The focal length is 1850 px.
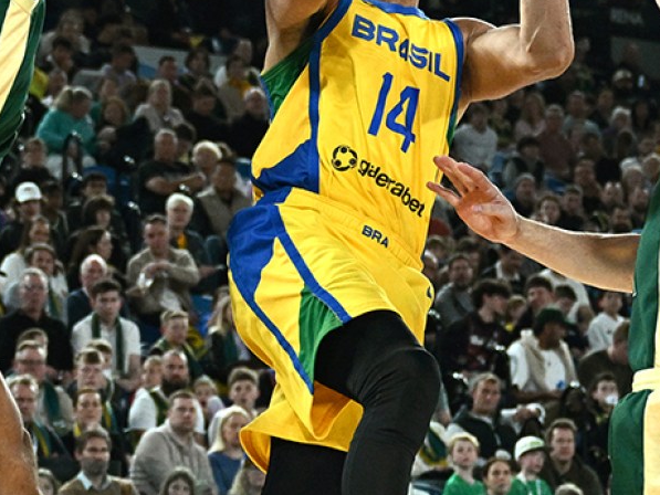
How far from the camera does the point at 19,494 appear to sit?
4.84m

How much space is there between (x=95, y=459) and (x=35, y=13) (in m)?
5.86

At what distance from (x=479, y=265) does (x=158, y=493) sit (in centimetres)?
502

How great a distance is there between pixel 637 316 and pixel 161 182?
9.77m

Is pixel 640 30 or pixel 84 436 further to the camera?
pixel 640 30

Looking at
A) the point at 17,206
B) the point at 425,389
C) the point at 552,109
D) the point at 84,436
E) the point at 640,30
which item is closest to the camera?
the point at 425,389

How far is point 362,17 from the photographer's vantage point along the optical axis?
5149 mm

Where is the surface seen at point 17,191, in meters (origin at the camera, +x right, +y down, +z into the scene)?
(-2.20, -0.39, 12.99)

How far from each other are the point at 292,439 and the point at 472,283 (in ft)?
30.9

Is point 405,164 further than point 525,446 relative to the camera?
No

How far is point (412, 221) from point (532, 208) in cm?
1116

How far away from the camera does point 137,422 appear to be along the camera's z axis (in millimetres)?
11361

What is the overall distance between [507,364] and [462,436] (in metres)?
1.76

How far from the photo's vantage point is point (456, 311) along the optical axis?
45.2 feet

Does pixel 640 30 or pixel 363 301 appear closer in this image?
pixel 363 301

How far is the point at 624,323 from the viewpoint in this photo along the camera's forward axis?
1442 centimetres

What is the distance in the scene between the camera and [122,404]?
11.6 meters

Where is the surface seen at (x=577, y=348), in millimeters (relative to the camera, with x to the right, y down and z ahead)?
(1904, 777, 14317)

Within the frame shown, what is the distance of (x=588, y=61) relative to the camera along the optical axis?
68.2 ft

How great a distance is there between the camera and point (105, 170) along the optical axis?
47.1 feet

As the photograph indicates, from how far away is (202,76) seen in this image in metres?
15.9

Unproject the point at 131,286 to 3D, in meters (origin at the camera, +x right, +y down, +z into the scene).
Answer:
(-1.37, 0.27, 12.76)

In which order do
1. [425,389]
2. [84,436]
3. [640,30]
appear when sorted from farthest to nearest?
[640,30], [84,436], [425,389]
